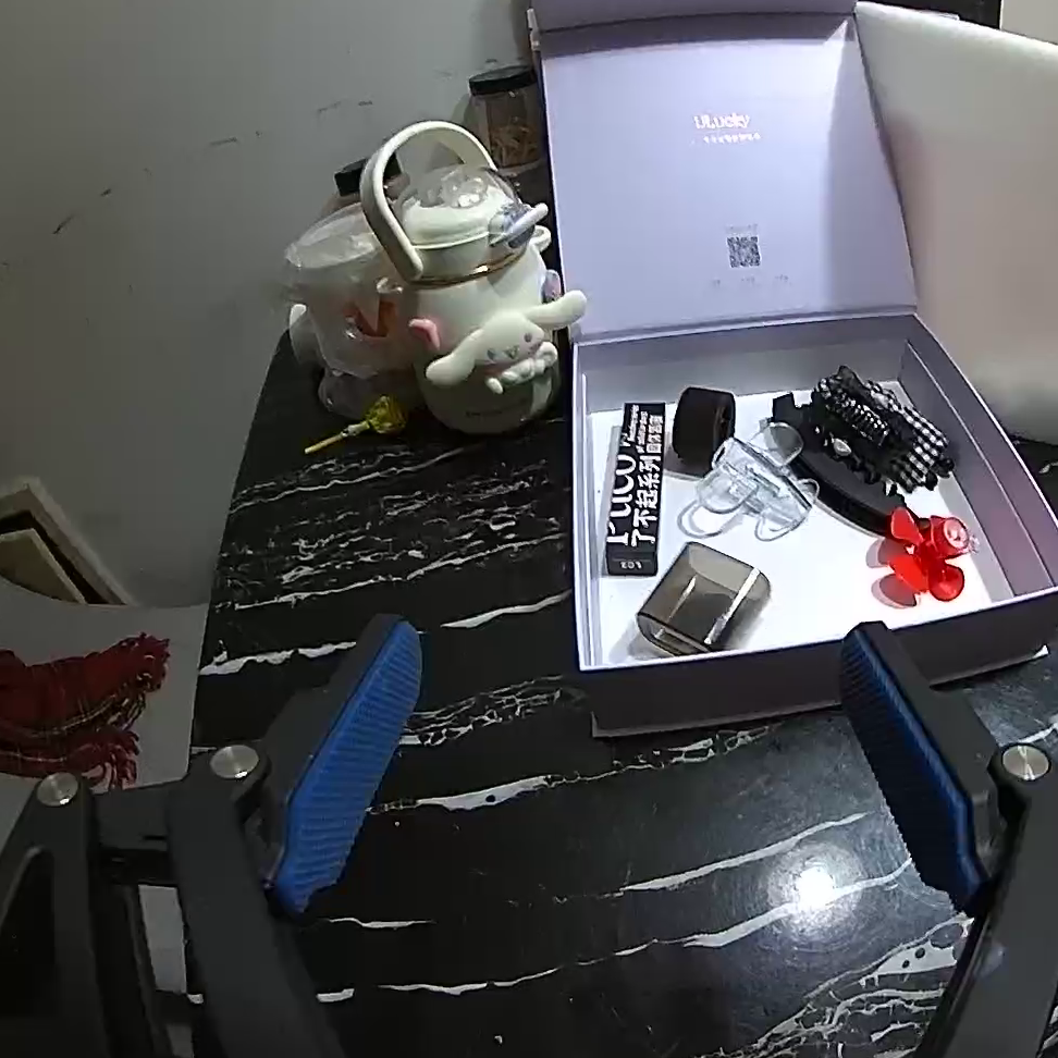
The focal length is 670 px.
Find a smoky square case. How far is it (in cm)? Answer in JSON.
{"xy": [700, 601], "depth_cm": 28.5}
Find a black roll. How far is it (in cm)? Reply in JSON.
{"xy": [705, 425], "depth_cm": 36.3}
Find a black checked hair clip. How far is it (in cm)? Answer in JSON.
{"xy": [866, 430], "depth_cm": 35.0}
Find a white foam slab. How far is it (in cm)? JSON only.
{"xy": [1052, 223], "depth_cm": 30.6}
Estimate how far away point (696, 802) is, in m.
0.25
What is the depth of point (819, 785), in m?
0.25
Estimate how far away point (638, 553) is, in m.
0.33
